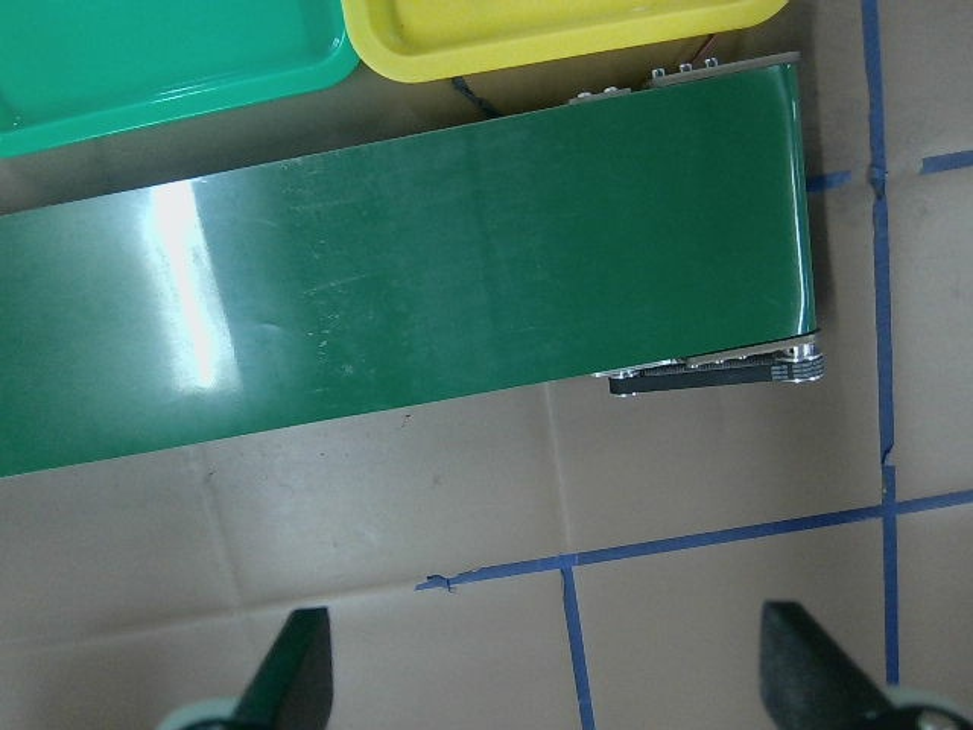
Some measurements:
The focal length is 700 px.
Sorting the image centre and the green tray at column 99, row 67 by x ascending, which comes first, the centre or the object?
(a) the centre (b) the object
=> b
Is the left half of the image free of the part of the green tray at column 99, row 67?
(a) yes (b) no
=> b
